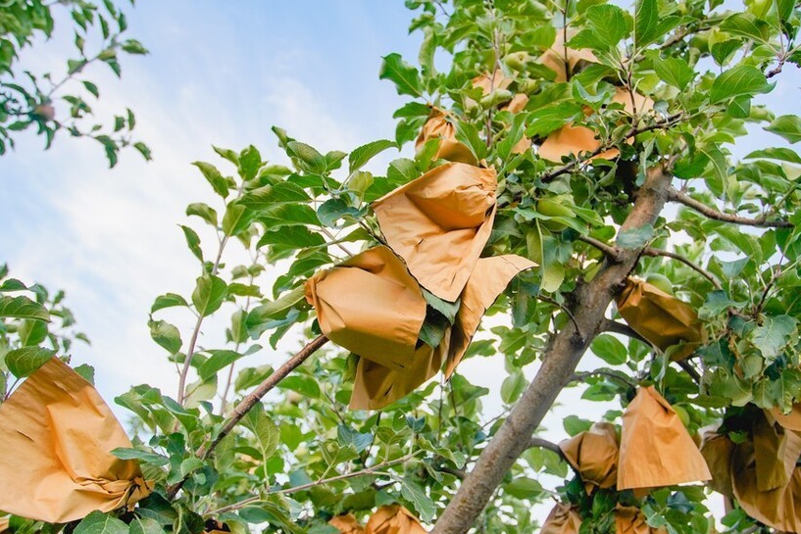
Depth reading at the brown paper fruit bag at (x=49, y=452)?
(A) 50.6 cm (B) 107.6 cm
A
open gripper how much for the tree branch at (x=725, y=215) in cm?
1.2 cm
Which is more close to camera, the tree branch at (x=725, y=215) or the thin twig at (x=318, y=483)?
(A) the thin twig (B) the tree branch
A
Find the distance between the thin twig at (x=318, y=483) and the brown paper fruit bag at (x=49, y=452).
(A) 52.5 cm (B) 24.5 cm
B
